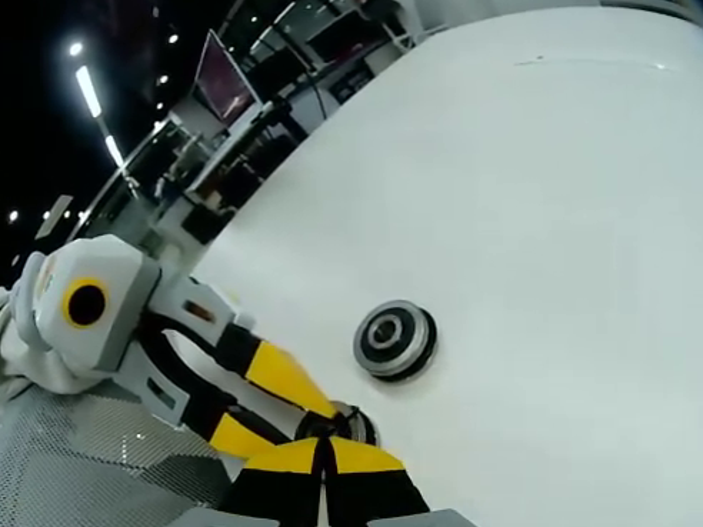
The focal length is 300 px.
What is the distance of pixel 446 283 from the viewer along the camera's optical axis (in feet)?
0.564

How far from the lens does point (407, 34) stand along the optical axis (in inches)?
72.15

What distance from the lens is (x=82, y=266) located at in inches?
4.04

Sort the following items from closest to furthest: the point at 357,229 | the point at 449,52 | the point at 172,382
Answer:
the point at 172,382, the point at 357,229, the point at 449,52

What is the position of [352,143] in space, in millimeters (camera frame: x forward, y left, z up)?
(428, -4, 180)

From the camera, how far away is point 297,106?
188.0 centimetres

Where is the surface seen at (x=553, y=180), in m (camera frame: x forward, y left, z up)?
(0.168, -0.139, 0.059)

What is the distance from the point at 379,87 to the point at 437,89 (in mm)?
250

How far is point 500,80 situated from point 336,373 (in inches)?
15.60

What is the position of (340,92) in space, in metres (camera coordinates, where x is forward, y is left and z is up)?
(1.902, 0.050, 1.223)

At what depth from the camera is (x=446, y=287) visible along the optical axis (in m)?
0.170

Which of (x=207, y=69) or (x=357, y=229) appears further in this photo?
(x=207, y=69)

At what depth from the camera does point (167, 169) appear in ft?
10.430

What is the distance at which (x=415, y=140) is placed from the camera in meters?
0.319

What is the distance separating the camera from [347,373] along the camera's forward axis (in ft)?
0.557

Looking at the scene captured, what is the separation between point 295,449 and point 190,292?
0.356ft

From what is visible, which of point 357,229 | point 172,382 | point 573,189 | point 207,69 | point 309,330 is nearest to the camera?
point 172,382

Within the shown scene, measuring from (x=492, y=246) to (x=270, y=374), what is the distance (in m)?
0.143

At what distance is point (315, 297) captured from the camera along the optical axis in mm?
236

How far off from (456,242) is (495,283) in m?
0.045

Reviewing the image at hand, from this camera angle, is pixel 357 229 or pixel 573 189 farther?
pixel 357 229

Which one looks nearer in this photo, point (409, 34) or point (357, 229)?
point (357, 229)

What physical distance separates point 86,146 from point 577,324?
496.0 cm
